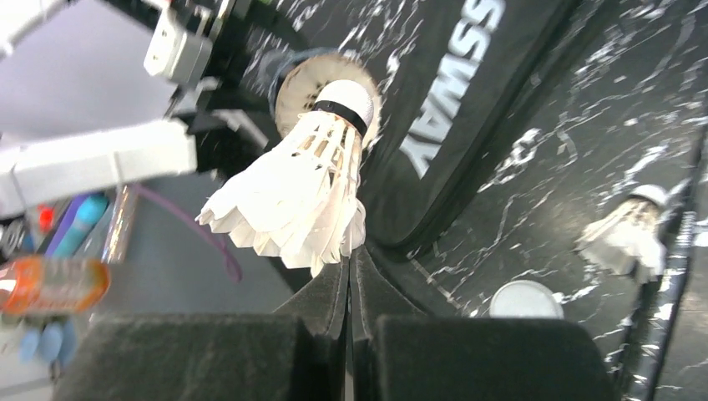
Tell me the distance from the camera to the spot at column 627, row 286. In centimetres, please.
~33.0 cm

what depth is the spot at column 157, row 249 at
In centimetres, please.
~67.0 cm

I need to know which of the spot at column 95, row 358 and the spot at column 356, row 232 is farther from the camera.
the spot at column 356, row 232

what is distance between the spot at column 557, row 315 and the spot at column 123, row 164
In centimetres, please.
~48.5 cm

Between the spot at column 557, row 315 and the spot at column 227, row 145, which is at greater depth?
the spot at column 227, row 145

